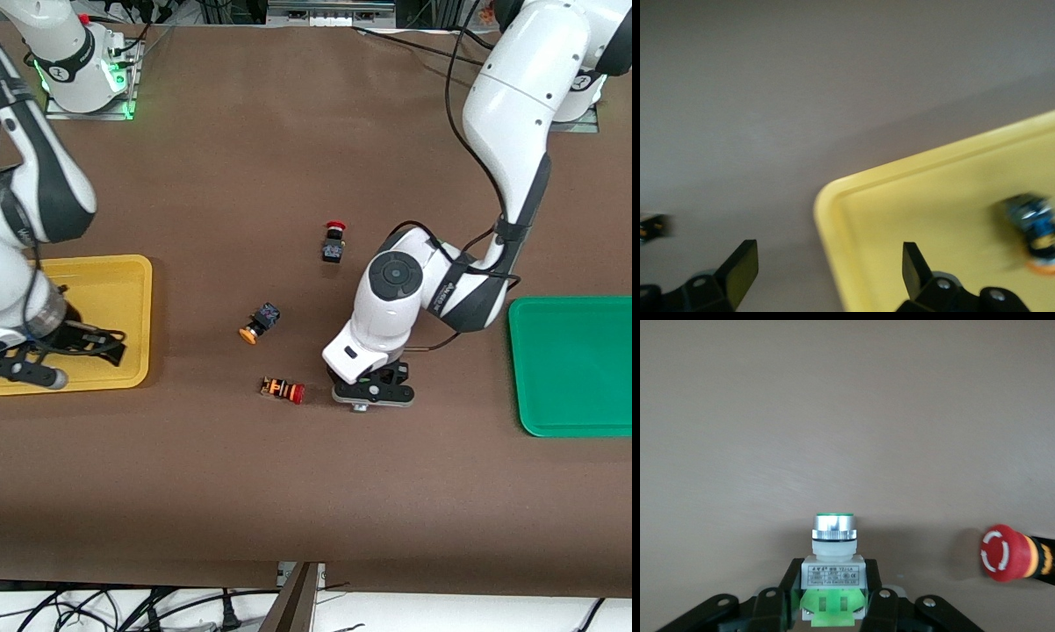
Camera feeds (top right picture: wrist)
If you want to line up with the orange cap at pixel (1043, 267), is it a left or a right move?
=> right
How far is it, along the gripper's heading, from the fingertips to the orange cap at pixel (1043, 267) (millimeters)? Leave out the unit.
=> 84
